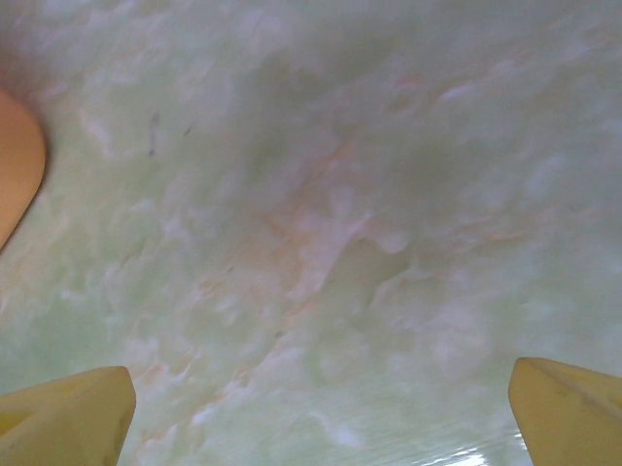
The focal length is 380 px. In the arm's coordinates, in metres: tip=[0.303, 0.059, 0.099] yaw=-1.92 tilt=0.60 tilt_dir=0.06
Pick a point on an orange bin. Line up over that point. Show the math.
Orange bin: pixel (15, 175)
Going straight down, the gripper lands at: (370, 329)
Offset right in the picture ≈ -0.191 m
Offset up in the picture ≈ 0.086 m
Picture right, in the arm's axes = (cos(yaw), sin(yaw)) = (cos(-1.92), sin(-1.92)) = (-0.342, -0.940)
Picture up, in the arm's axes = (-sin(yaw), cos(yaw)) = (0.940, -0.342)
Move = offset right · picture right + offset up · picture up = -0.191 · (-0.342, -0.940) + 0.086 · (0.940, -0.342) = (0.146, 0.150) m
Target = tip + move = (0.303, 0.059) + (0.146, 0.150) = (0.449, 0.209) m
Distance to move = √(0.146² + 0.150²) = 0.209 m
Already lined up (within 0.02 m)? 0.209 ≥ 0.02, so no
